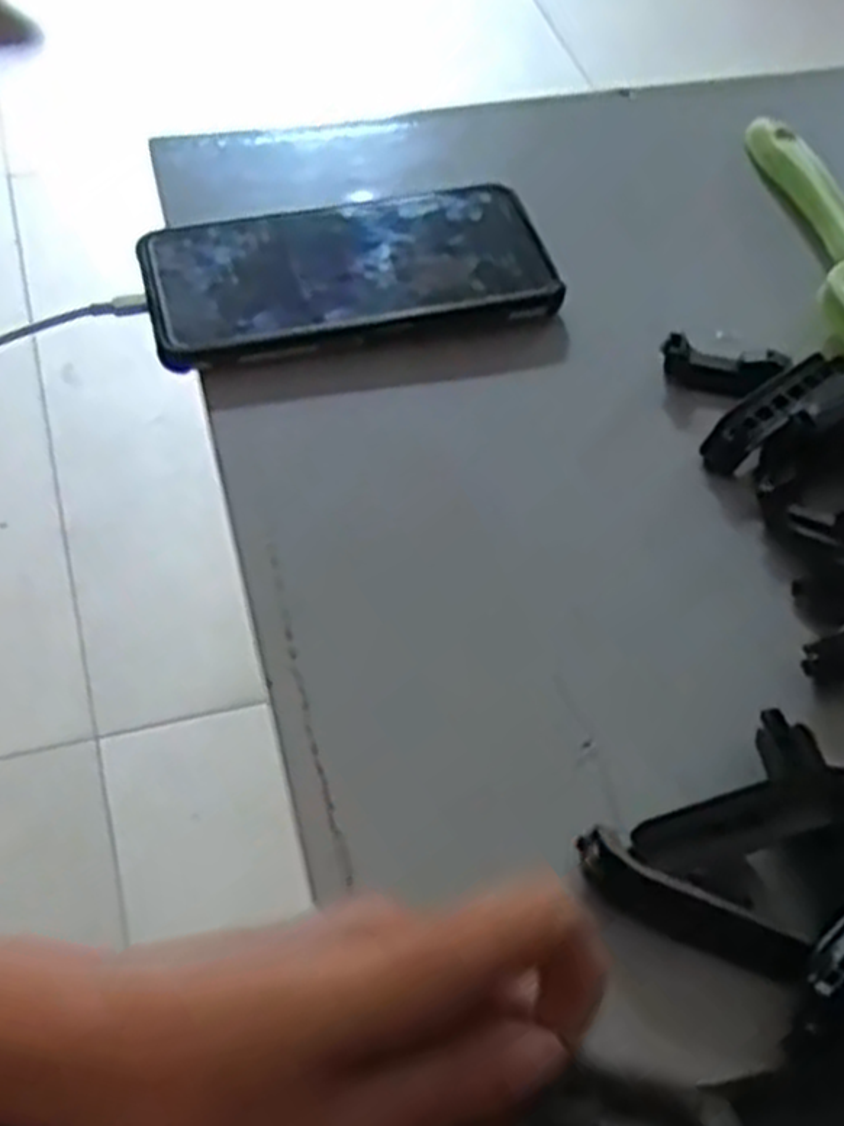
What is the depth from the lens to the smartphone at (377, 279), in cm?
48.5
